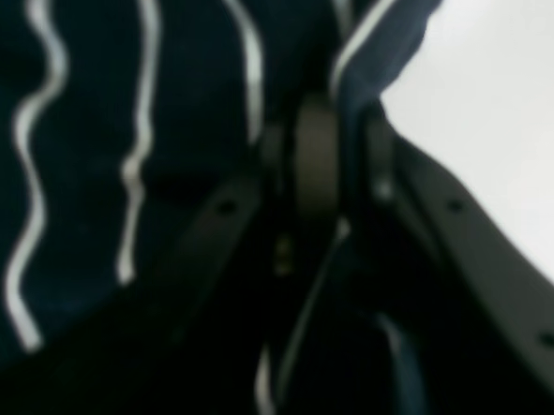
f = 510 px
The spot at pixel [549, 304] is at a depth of 6.0 centimetres.
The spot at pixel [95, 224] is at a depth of 14.5 centimetres.
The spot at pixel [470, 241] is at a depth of 7.2 centimetres.
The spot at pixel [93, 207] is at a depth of 14.4 centimetres.
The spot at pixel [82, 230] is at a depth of 14.5 centimetres.
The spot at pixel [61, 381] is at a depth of 5.6 centimetres.
